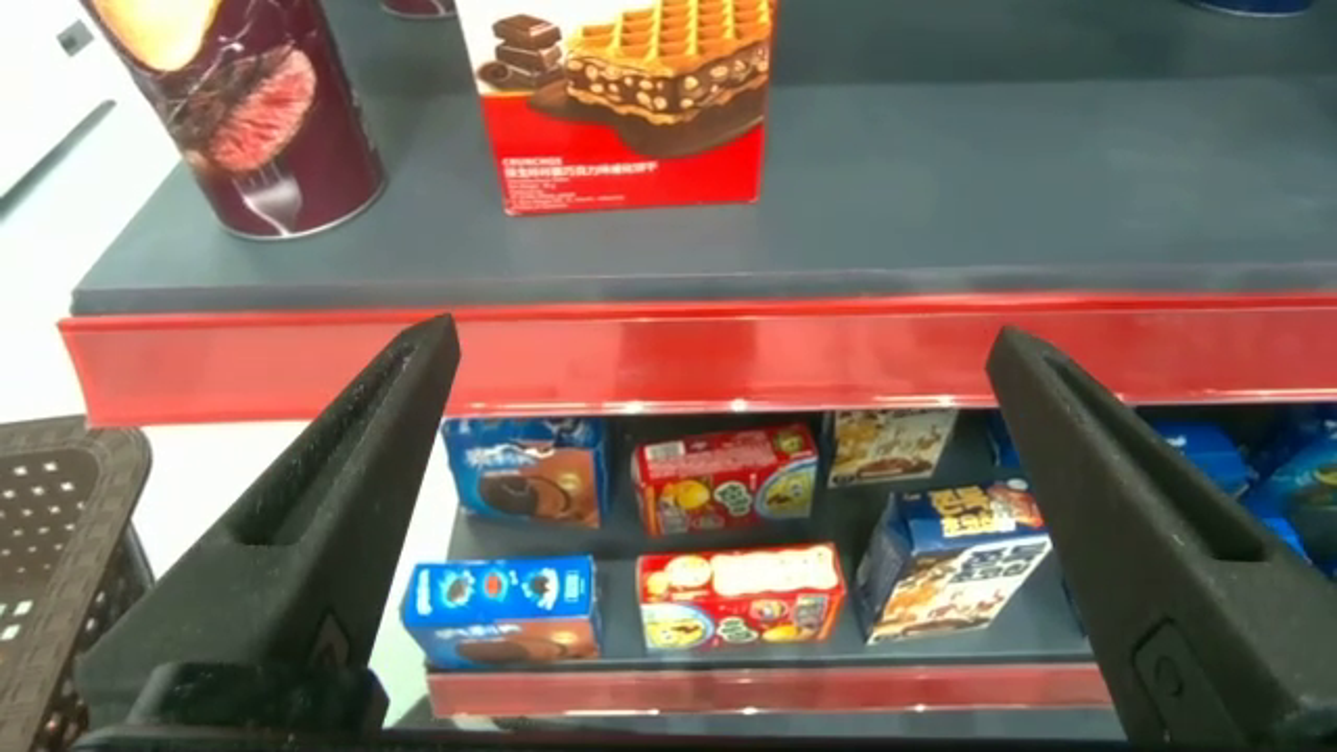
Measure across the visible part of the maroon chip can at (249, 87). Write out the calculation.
Real span ≈ 6.3 cm
Edges: (172, 136), (332, 36)
Apparent span = √((332 − 172)² + (136 − 36)²) = 189 px
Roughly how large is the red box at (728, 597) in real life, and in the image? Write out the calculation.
Real span ≈ 14.6 cm
Edges: (641, 604), (845, 590)
Apparent span = √((845 − 641)² + (604 − 590)²) = 204 px
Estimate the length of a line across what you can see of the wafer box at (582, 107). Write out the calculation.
Real span ≈ 9.4 cm
Edges: (483, 107), (763, 107)
Apparent span = 763 − 483 = 280 px
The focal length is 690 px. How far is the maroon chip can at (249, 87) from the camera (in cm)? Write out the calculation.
Distance = focal length × real span / apparent span = 690 × 6.3 / 189 = 23.0 cm
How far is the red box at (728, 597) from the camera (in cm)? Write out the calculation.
Distance = focal length × real span / apparent span = 690 × 14.6 / 204 = 49.4 cm
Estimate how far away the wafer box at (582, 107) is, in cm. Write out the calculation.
Distance = focal length × real span / apparent span = 690 × 9.4 / 280 = 23.2 cm
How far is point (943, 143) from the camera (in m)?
0.286
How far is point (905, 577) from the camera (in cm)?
46.1
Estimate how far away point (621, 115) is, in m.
0.233
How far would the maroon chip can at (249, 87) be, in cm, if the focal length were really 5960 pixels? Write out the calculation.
Distance = focal length × real span / apparent span = 5960 × 6.3 / 189 = 198.7 cm
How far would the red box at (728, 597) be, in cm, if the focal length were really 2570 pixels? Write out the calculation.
Distance = focal length × real span / apparent span = 2570 × 14.6 / 204 = 183.9 cm
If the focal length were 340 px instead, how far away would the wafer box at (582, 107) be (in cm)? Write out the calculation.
Distance = focal length × real span / apparent span = 340 × 9.4 / 280 = 11.4 cm
